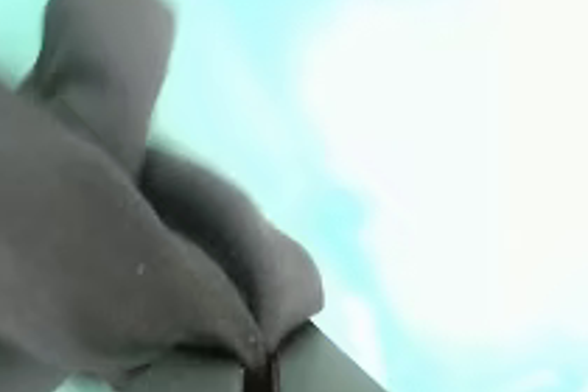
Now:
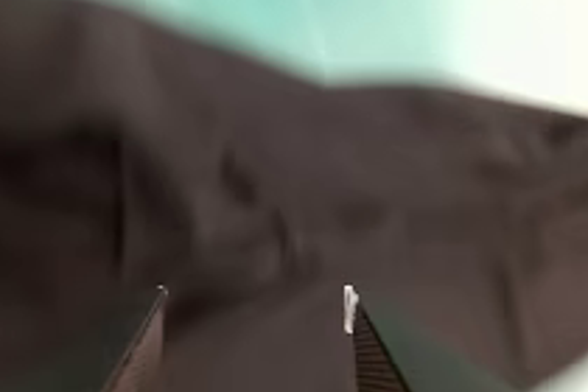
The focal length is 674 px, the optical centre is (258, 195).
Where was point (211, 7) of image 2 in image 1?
out of view
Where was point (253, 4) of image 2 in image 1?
out of view
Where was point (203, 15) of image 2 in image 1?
out of view
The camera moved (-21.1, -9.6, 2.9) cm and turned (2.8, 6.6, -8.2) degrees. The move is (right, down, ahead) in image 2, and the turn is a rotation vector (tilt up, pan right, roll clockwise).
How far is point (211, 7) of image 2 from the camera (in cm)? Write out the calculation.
In image 1: out of view, so can't triangulate
Depth by eye ≈ 38.1 cm
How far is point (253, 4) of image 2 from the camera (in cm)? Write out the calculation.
In image 1: out of view, so can't triangulate
Depth by eye ≈ 39.6 cm
